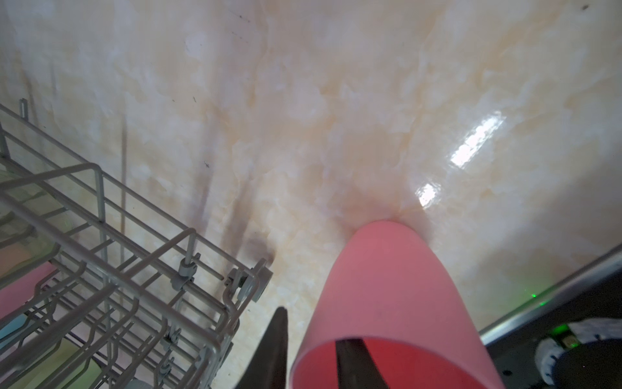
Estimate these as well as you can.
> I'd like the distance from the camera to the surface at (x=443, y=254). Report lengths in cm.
15.9 centimeters
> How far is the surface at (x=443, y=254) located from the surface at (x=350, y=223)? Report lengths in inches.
2.8 inches
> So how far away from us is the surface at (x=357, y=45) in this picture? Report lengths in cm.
12.8 centimeters
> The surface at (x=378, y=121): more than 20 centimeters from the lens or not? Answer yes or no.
no
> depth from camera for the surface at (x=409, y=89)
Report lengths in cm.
12.9 centimeters
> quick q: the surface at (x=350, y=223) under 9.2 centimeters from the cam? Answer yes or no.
no
